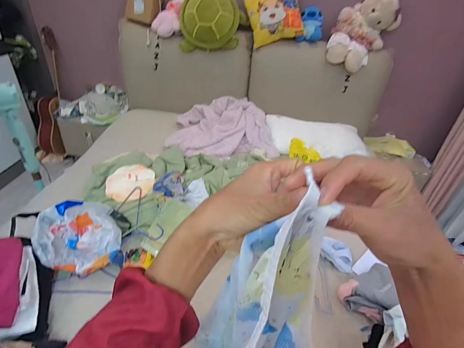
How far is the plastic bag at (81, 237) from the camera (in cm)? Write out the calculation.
Edge pixels: (31, 238), (121, 237)
Physical span ≈ 30.2 cm
Apparent span = √((121 − 31)² + (238 − 237)²) = 90 px
Focal length ≈ 270 px
Distance from the camera = focal length × physical span / apparent span = 270 × 30.2 / 90 = 90.6 cm
